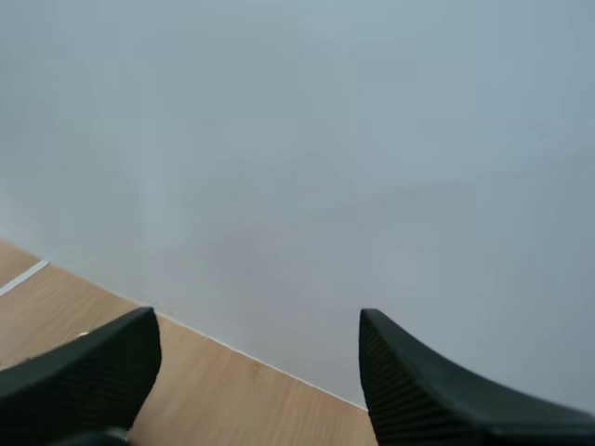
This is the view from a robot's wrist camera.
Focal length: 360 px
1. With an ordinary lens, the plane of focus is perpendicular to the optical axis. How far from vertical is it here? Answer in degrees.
around 37°
